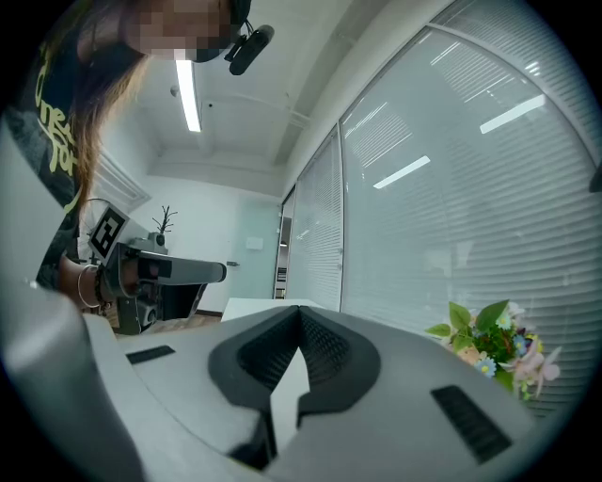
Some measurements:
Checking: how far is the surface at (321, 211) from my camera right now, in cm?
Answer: about 120.7cm
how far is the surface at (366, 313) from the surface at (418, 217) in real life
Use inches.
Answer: about 19.1in
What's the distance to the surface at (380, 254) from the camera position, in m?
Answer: about 0.589m
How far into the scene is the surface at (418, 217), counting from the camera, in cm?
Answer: about 44.0cm
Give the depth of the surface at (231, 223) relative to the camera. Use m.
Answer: about 2.405m
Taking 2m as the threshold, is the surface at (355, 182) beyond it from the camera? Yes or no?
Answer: no
